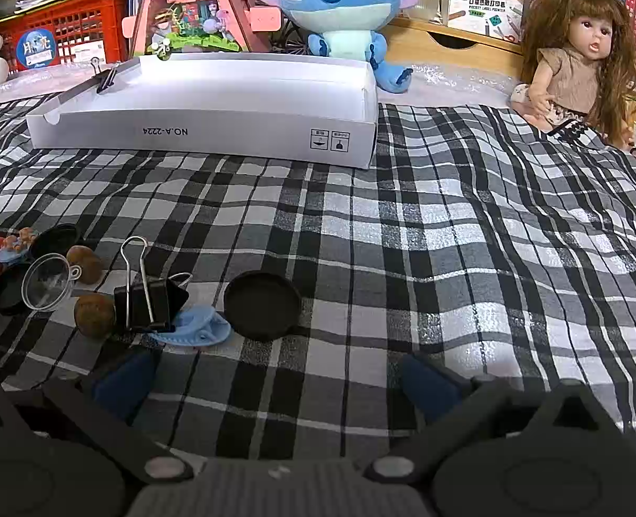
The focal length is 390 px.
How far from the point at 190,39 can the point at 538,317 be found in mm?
489

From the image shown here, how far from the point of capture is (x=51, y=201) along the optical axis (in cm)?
22.4

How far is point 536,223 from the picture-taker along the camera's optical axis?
25.1 cm

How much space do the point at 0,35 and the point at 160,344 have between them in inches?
27.95

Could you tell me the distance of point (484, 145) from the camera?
304 millimetres

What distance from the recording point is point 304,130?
0.845ft

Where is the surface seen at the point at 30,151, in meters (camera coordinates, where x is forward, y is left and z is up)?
(0.283, 0.265, 0.102)

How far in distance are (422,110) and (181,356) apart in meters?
0.353

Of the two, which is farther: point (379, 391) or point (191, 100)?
point (191, 100)

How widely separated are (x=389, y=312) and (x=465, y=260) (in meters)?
0.056

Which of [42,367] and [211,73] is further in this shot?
[211,73]

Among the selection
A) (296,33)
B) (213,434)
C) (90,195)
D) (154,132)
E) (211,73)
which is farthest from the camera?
(296,33)

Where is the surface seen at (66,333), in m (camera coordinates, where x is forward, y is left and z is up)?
(0.150, 0.114, -0.034)

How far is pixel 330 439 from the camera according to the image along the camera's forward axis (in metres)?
0.131

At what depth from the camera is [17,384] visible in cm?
12.6

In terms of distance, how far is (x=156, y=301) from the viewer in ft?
0.492

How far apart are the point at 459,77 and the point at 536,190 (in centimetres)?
28.7

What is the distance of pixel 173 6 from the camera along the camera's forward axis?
0.412 m

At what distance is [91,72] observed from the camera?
0.486 meters

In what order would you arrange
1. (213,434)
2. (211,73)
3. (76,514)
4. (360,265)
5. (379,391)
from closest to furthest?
1. (76,514)
2. (213,434)
3. (379,391)
4. (360,265)
5. (211,73)

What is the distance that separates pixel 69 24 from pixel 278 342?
65.2 centimetres

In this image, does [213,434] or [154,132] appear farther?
[154,132]

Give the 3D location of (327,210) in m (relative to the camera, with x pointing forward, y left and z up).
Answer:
(0.233, -0.006, 0.028)
